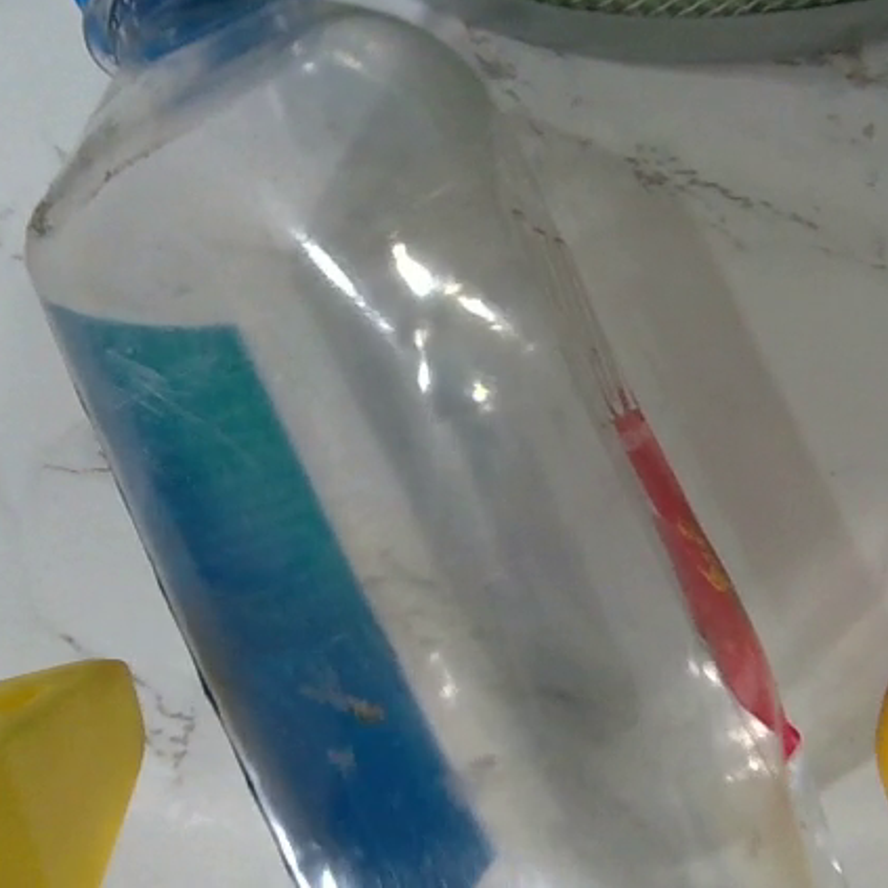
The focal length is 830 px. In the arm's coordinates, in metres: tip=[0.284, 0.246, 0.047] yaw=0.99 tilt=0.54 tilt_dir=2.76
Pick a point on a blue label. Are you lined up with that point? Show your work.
Blue label: pixel (303, 677)
Where the gripper would land: (538, 646)
Error right in the image ~ -0.022 m
Error up in the image ~ 0.005 m (measured in the arm's xy plane; from this camera angle, the point appears below the landing spot)
Image right, in the arm's axes = (cos(yaw), sin(yaw)) = (cos(0.99), sin(0.99)) = (0.549, 0.836)
Image up, in the arm's axes = (-sin(yaw), cos(yaw)) = (-0.836, 0.549)
Move = error right * image right + error up * image up = -0.022 * (0.549, 0.836) + 0.005 * (-0.836, 0.549) = (-0.016, -0.016) m
Target = tip + move = (0.284, 0.246) + (-0.016, -0.016) = (0.268, 0.230) m
Distance to move = sqrt((-0.016)**2 + (-0.016)**2) = 0.023 m
Lined up (within 0.02 m)? 0.023 >= 0.02, so no
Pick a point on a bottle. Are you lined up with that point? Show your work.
Bottle: pixel (292, 168)
Where the gripper would land: (538, 646)
Error right in the image ~ -0.025 m
Error up in the image ~ 0.061 m
Image right, in the arm's axes = (cos(yaw), sin(yaw)) = (cos(0.99), sin(0.99)) = (0.549, 0.836)
Image up, in the arm's axes = (-sin(yaw), cos(yaw)) = (-0.836, 0.549)
Move = error right * image right + error up * image up = -0.025 * (0.549, 0.836) + 0.061 * (-0.836, 0.549) = (-0.065, 0.013) m
Target = tip + move = (0.284, 0.246) + (-0.065, 0.013) = (0.219, 0.259) m
Distance to move = sqrt((-0.065)**2 + 0.013**2) = 0.066 m
Lined up (within 0.02 m)? 0.066 >= 0.02, so no
